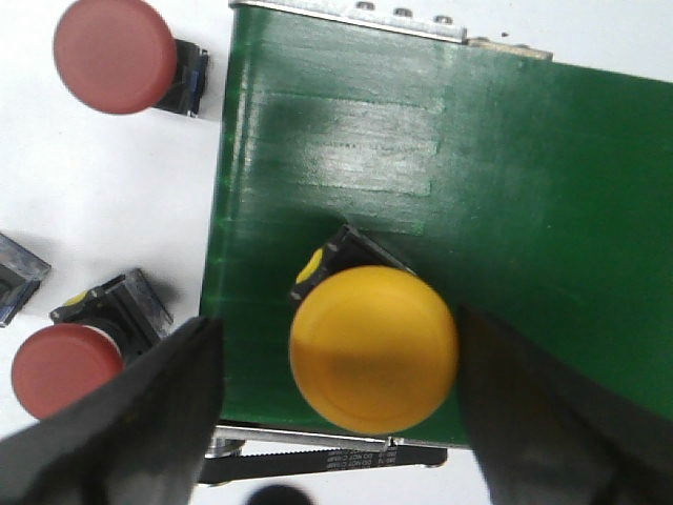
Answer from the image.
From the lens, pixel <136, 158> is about 245 mm away.
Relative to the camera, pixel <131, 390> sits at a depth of 83 mm.
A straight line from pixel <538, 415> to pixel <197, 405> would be 64 mm long.
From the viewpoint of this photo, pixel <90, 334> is 187 mm away.
